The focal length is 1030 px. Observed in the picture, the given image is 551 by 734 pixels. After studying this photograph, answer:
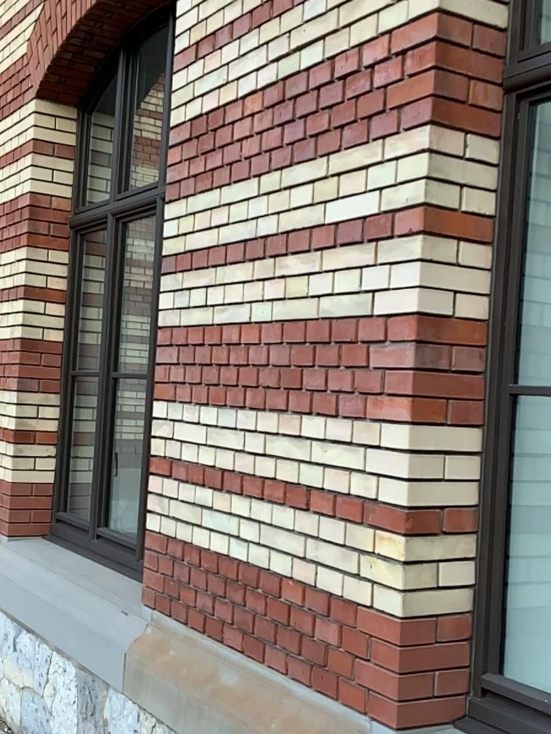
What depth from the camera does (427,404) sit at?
2.68m

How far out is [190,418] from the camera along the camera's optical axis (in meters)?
3.64

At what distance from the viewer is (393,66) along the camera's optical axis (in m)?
2.78

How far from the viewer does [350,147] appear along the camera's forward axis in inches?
115

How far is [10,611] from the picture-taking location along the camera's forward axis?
4766 millimetres

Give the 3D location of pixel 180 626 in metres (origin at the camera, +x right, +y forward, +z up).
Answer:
(-0.34, 3.68, -0.94)

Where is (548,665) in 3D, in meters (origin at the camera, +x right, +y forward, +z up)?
(0.79, 2.99, -0.87)

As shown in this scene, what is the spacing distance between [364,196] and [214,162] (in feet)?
3.04

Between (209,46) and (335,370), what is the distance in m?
1.47

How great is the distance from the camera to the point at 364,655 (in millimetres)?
2734

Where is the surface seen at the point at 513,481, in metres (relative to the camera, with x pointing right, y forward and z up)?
(0.68, 2.92, -0.33)

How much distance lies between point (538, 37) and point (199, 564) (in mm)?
2011

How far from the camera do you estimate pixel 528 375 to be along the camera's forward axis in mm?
2920

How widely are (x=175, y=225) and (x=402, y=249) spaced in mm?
1304

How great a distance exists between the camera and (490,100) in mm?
2708

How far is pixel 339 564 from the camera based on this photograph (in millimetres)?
2859
